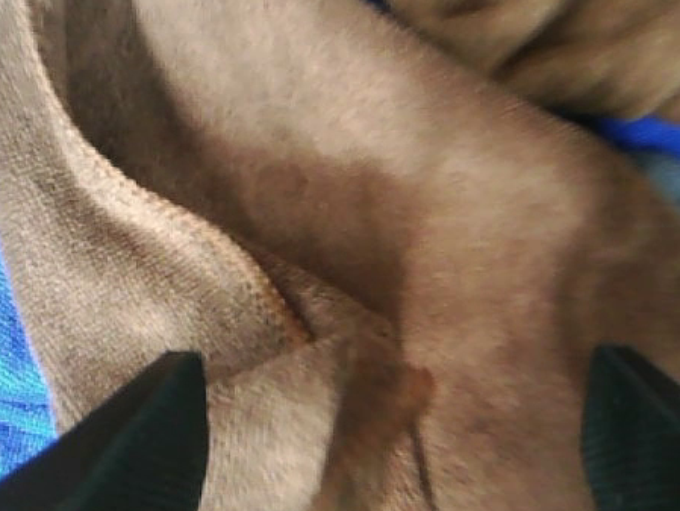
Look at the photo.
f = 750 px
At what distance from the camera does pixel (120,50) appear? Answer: 168 mm or so.
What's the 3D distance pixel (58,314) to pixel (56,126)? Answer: Somewhere around 40 mm.
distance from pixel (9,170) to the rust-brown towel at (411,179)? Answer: The distance is about 86 mm.
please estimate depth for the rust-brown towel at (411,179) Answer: Roughly 172 mm from the viewpoint.
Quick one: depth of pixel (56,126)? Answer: Estimated at 151 mm.
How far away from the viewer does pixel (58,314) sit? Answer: 164 mm or so.
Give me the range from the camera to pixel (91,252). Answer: It's roughly 161 mm from the lens.
